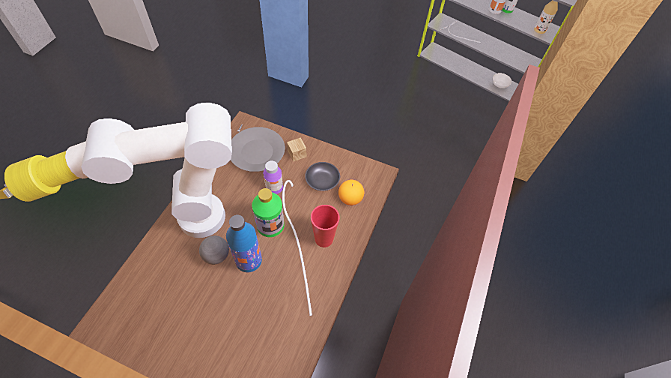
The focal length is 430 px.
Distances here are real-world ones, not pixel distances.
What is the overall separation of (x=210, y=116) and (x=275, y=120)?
1738mm

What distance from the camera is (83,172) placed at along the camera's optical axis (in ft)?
2.63

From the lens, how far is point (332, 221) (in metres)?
1.02

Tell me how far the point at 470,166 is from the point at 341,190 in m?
1.51

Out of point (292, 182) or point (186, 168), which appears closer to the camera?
point (186, 168)

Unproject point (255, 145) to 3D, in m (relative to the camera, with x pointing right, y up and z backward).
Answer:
(-0.224, 0.121, -1.200)

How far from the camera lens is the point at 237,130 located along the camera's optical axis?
48.25 inches

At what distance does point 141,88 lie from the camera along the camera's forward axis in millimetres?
2605

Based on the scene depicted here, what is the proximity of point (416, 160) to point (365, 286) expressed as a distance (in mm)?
802

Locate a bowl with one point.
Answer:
[322,176]

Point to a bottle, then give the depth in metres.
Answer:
(272,177), 1.061 metres

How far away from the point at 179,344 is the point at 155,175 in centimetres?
154.5

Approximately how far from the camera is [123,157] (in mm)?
801

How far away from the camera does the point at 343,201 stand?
1.08 meters

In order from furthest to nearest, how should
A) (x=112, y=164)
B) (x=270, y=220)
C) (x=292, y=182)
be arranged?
(x=292, y=182)
(x=270, y=220)
(x=112, y=164)

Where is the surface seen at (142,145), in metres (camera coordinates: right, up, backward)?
(-0.360, 0.080, -0.797)

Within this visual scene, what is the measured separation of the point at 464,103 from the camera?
265.3 cm

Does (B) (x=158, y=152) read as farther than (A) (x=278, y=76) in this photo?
No

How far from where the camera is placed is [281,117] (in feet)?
8.29

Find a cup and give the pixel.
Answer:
[324,220]
